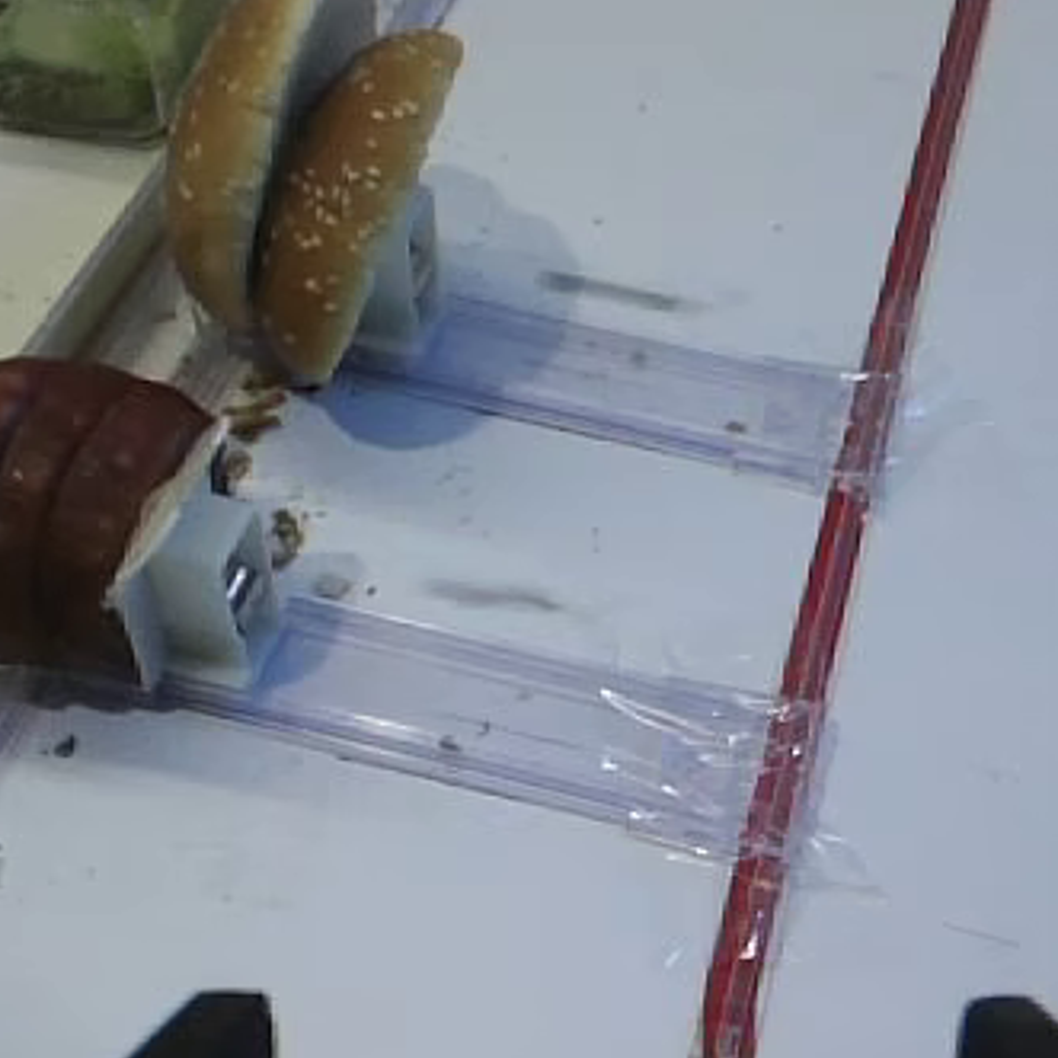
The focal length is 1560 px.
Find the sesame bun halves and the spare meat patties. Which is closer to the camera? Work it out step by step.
Sesame bun halves: pixel (305, 167), depth ~ 33.1 cm
Spare meat patties: pixel (55, 516), depth ~ 29.7 cm
Depths: 29.7 < 33.1
Answer: spare meat patties
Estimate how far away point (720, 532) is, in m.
0.376
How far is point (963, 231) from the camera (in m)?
0.446
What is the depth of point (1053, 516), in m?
0.383
